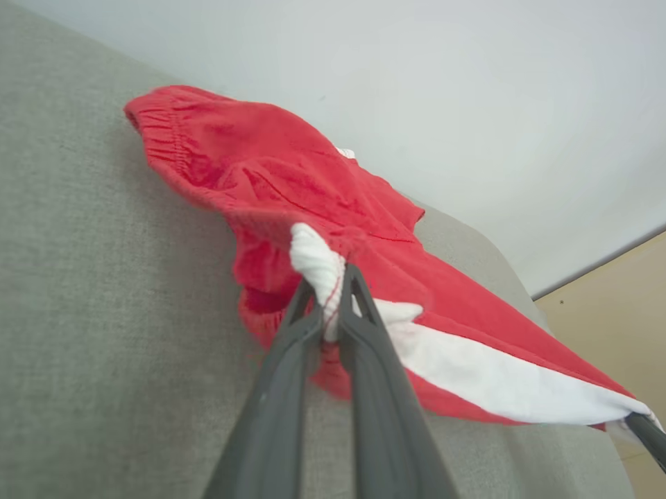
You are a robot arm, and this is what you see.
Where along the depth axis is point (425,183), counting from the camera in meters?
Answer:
approximately 0.679 m
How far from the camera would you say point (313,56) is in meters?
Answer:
approximately 0.425 m
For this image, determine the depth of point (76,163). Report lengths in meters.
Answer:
approximately 0.159 m
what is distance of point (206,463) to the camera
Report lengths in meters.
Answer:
approximately 0.125 m
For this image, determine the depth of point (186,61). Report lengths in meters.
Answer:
approximately 0.386 m
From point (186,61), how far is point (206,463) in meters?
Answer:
approximately 0.418 m
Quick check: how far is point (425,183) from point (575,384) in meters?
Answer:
approximately 0.521 m
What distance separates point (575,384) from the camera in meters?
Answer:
approximately 0.205 m
